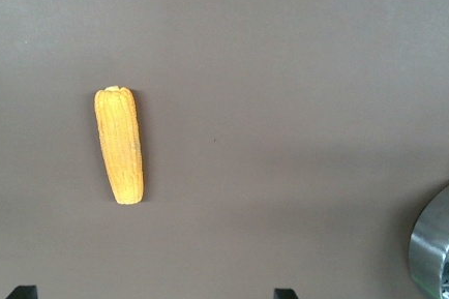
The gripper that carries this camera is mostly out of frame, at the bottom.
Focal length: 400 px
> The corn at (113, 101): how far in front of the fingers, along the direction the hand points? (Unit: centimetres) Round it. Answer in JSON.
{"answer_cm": 34}
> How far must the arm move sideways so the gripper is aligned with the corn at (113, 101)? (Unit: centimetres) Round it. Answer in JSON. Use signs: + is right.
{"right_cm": -7}
